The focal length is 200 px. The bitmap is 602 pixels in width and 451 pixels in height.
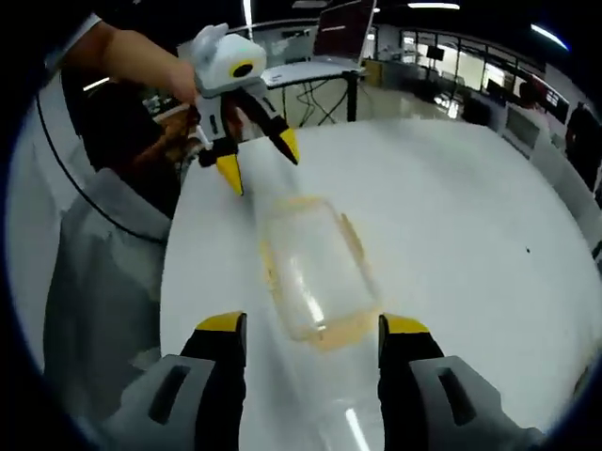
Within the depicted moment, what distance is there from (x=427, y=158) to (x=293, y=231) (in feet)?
1.078

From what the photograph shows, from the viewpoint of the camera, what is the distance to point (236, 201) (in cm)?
30.8

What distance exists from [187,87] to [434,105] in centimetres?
467.0

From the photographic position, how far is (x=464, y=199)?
27.3cm

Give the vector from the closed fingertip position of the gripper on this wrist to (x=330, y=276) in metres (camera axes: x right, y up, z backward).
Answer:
(0.012, 0.003, -0.085)

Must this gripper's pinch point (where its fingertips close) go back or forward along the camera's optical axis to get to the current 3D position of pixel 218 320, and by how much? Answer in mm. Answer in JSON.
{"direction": "back", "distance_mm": 37}

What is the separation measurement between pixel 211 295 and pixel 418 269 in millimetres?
248

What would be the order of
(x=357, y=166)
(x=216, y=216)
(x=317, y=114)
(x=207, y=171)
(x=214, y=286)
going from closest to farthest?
(x=214, y=286), (x=216, y=216), (x=357, y=166), (x=207, y=171), (x=317, y=114)

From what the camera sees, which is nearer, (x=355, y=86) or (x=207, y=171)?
(x=207, y=171)

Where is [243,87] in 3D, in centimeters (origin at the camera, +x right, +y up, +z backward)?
(-8.1, 17.3, -19.1)

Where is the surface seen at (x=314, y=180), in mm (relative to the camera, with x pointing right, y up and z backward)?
(9, 78, -322)

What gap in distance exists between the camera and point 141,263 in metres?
0.229

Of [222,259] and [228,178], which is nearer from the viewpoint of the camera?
[228,178]

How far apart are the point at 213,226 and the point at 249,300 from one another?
0.444ft

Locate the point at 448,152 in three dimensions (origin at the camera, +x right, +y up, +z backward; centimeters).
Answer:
(33.8, 18.5, -37.4)

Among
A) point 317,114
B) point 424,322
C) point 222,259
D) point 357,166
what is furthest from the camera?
point 317,114

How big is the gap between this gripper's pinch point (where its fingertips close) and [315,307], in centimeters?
7.0

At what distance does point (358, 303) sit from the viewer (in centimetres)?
19.0

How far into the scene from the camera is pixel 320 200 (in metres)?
0.290

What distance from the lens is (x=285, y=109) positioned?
31.59 inches

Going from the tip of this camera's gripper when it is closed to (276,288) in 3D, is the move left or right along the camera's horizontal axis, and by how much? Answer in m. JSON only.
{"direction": "left", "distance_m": 0.047}

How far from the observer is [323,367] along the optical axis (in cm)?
15.4

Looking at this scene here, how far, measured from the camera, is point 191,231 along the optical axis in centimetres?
27.6

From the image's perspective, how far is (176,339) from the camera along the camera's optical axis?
172mm

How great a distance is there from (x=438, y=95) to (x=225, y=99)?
5104 millimetres

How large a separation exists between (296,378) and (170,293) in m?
0.193

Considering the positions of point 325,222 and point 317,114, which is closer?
point 325,222
